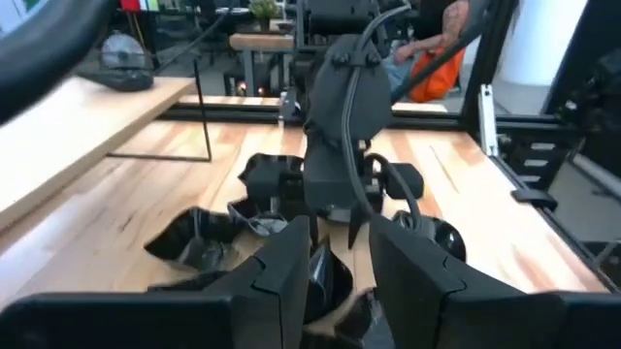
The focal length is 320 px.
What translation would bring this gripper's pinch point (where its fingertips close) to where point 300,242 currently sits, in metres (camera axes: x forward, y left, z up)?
(-0.026, 0.013, 0.002)

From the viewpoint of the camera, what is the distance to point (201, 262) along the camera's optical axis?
356 mm

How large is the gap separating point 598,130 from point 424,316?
85.5cm

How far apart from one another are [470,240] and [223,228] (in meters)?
0.308

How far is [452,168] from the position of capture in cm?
55.5

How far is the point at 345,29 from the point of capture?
11.12 inches

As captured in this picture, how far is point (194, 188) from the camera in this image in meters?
0.488

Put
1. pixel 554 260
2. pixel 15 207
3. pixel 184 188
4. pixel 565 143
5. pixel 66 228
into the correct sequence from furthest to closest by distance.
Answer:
1. pixel 565 143
2. pixel 184 188
3. pixel 66 228
4. pixel 554 260
5. pixel 15 207

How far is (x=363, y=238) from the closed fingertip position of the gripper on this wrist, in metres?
0.295

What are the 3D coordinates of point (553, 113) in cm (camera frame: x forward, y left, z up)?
(73.0, -56.6, 15.0)

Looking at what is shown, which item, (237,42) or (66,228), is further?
(237,42)

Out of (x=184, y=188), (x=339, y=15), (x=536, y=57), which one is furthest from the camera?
(x=536, y=57)

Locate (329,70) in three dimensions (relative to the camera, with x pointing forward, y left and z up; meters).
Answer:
(0.230, -0.012, 0.079)

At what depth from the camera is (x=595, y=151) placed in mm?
2274

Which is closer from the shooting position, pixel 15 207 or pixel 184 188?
pixel 15 207

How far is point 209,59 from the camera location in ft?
12.798

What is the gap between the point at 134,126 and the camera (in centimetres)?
33.7

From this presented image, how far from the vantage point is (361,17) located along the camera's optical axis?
0.918ft

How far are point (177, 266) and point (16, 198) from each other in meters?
0.154

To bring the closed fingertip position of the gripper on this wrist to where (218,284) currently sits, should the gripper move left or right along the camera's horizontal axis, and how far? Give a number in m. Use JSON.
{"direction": "left", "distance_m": 0.028}

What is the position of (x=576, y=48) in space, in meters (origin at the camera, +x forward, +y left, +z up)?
(2.200, -1.871, 0.911)

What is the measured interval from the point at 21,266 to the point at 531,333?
1.570ft

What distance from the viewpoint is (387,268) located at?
0.287 ft

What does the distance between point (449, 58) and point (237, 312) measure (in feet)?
2.236

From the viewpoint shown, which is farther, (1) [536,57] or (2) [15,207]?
(1) [536,57]

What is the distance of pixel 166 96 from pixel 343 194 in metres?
0.287

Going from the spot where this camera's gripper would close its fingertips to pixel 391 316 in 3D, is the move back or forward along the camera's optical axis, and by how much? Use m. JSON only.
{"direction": "back", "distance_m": 0.024}
